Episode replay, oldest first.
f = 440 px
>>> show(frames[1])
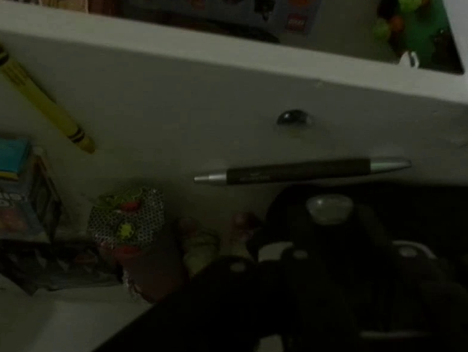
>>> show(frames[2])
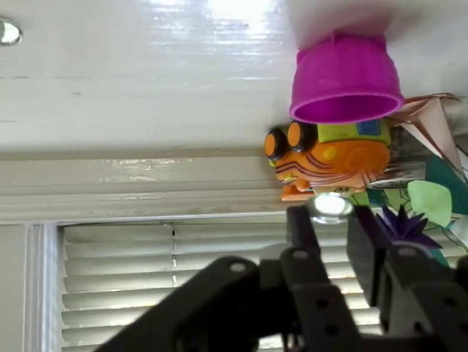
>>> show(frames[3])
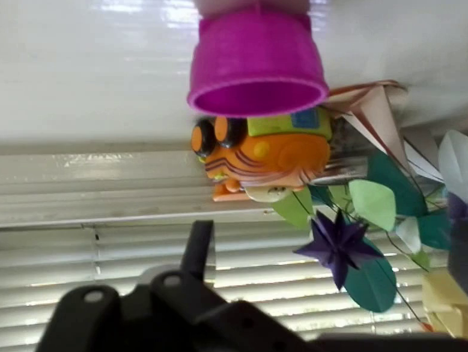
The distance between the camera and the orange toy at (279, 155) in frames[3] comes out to 31 centimeters.
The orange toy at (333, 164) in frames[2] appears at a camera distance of 35 centimeters.
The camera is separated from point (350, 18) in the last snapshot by 19 centimeters.
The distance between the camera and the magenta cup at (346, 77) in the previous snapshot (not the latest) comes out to 21 centimeters.
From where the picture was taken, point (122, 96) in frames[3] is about 28 centimeters away.
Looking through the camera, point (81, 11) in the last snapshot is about 17 centimeters away.
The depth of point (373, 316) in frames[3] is 53 centimeters.
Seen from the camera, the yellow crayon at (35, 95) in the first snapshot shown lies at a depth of 23 centimeters.
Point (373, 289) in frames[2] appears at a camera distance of 14 centimeters.
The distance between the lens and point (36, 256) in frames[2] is 51 centimeters.
